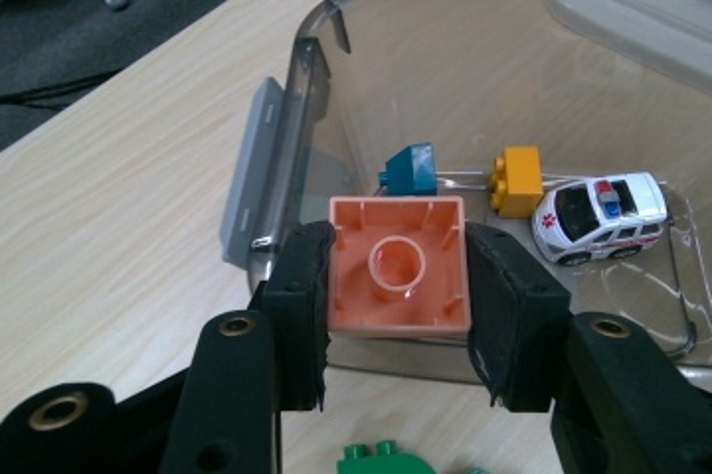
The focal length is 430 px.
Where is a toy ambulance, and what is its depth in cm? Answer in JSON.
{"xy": [602, 216], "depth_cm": 22.3}
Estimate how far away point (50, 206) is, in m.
0.32
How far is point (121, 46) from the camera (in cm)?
132.6
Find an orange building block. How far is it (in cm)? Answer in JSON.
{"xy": [396, 265], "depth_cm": 11.3}
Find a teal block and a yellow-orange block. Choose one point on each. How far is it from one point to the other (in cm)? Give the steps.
Teal block: at (412, 170), depth ≈ 25.4 cm
Yellow-orange block: at (517, 180), depth ≈ 24.5 cm
Gap across the image ≈ 5.9 cm
Depth gap = 25.4 - 24.5 = 0.9 cm
Distance = √(gap across the image² + depth gap²) = √(5.9² + 0.9²) = 6.0 cm
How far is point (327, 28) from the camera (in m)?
0.19
